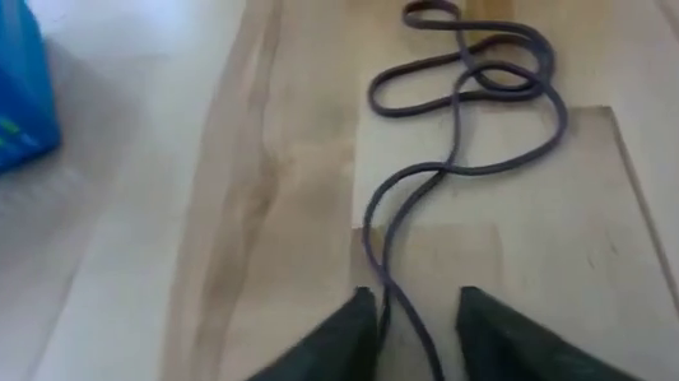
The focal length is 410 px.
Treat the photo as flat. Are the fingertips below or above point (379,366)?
above
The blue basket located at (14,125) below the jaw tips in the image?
no
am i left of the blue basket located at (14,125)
no
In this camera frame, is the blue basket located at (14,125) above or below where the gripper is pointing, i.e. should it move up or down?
up
